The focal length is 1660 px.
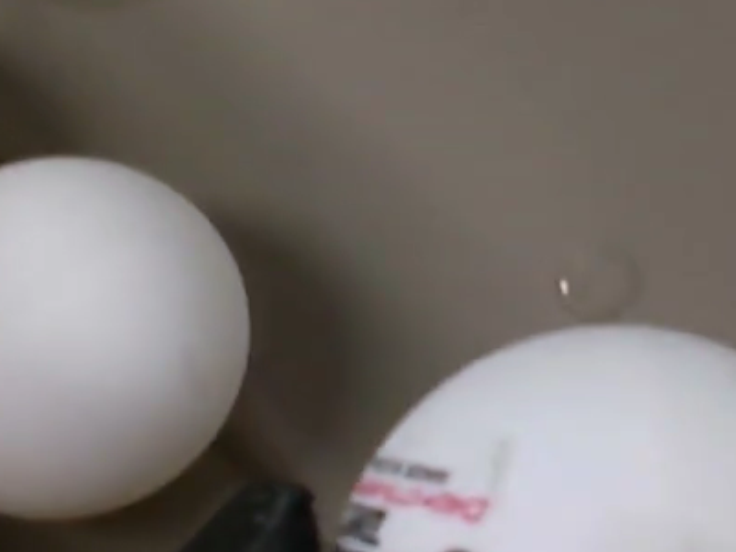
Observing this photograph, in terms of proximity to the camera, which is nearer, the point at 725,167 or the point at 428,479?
the point at 428,479

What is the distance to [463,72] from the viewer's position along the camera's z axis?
0.723 ft

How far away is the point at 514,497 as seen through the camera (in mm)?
92

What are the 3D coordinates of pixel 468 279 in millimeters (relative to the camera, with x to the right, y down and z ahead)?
(13, 1, 214)

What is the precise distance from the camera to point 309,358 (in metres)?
0.21

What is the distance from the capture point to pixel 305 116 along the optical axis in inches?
8.59

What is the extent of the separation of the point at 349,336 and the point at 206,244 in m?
0.03

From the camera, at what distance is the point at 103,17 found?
220mm

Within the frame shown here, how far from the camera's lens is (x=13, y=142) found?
21.5cm

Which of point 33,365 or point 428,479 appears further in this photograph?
point 33,365

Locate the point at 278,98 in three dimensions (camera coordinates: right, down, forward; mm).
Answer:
(-12, -23, 219)

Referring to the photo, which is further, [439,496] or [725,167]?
[725,167]

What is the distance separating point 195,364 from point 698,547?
3.91 inches

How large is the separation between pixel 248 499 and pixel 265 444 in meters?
0.09

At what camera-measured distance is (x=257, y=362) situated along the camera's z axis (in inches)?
8.28

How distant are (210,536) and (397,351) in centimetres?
10.4

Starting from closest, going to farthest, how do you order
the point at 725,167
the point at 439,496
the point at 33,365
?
1. the point at 439,496
2. the point at 33,365
3. the point at 725,167

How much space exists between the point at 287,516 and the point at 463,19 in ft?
0.41

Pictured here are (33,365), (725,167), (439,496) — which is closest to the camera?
(439,496)

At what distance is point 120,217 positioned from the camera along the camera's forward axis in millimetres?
181

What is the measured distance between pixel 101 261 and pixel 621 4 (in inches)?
3.32

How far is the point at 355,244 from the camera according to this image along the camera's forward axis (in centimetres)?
21.5

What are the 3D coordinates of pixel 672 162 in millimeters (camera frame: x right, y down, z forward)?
(40, -15, 219)
